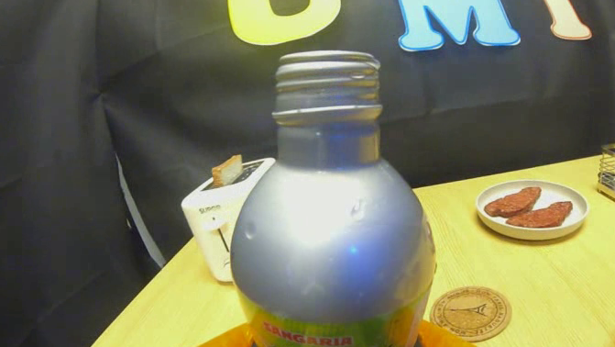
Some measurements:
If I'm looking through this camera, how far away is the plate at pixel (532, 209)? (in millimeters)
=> That's 390 millimeters.
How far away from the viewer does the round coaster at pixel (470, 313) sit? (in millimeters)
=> The round coaster at pixel (470, 313) sits about 250 millimeters away.
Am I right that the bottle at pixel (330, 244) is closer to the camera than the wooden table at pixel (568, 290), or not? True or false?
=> True.
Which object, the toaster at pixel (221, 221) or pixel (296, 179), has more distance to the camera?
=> The toaster at pixel (221, 221), by depth.
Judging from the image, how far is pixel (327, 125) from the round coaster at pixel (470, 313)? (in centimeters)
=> roughly 30.1 centimeters
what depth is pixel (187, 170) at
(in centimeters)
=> 78.2 centimeters.
